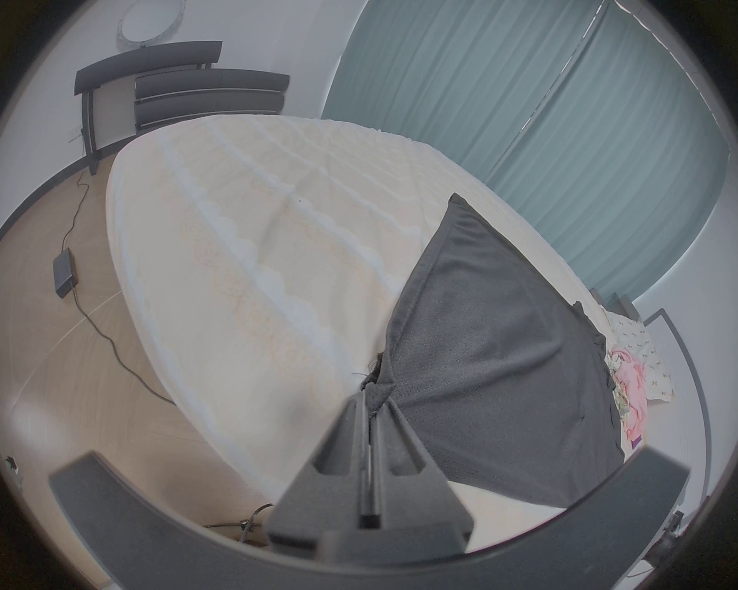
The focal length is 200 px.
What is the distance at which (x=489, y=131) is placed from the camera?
1019mm

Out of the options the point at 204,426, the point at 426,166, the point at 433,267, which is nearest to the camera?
the point at 204,426

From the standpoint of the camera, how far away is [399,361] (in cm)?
11.5

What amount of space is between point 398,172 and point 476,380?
1.248ft

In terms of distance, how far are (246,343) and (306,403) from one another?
0.042 m

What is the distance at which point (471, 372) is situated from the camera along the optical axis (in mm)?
130

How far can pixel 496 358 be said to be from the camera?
14.8 cm

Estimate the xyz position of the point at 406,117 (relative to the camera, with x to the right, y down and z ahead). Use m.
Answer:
(0.313, -1.466, 1.290)

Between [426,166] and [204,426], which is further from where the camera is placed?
[426,166]

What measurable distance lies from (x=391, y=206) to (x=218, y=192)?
0.193m

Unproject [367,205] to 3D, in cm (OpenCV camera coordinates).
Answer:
(-0.1, -10.2, 21.7)

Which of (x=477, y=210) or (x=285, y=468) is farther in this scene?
(x=477, y=210)

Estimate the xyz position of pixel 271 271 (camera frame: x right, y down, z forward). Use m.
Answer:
(-0.061, -0.015, 0.118)

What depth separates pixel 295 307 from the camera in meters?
0.110

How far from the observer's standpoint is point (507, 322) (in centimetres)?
18.8

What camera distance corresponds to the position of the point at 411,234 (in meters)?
0.213

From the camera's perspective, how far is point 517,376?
0.498 ft

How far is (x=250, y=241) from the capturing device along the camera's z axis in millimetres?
124

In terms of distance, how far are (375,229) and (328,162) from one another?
166 mm

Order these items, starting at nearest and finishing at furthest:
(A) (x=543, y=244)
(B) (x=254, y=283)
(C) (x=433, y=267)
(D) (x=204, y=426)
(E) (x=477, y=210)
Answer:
1. (D) (x=204, y=426)
2. (B) (x=254, y=283)
3. (C) (x=433, y=267)
4. (E) (x=477, y=210)
5. (A) (x=543, y=244)

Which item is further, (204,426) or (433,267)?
(433,267)

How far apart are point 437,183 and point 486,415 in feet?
1.606

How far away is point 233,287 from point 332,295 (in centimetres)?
6.0
